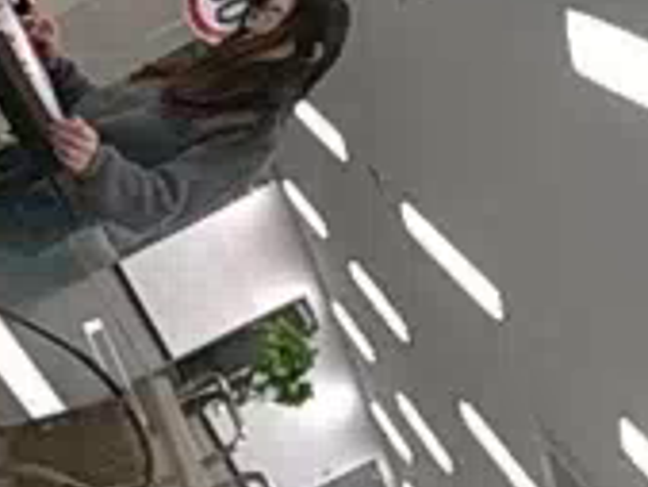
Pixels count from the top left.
Work out how far the spot at (569, 442) is from the camera's viewpoint. (in cm) Answer in JSON.
Answer:
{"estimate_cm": 538}
distance camera the spot at (427, 59)
(in cm) Answer in JSON.
Answer:
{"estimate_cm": 471}
For this image, determine the depth of the spot at (557, 247). (in cm) Answer in JSON.
Answer:
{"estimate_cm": 437}
whats closer to the camera the spot at (607, 147) or the spot at (393, 47)
Answer in JSON.
Answer:
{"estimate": "spot at (607, 147)"}
Can you tell if the spot at (97, 220) is more than 300 cm away from the camera? Answer in JSON.
Answer:
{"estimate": false}
is the spot at (500, 389) further away than 340 cm from cam
Answer in JSON.
Answer:
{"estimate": true}
Give the 3D distance separating the spot at (607, 147) and the spot at (393, 47). (in cm) Answer in JSON.
Answer:
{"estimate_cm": 179}
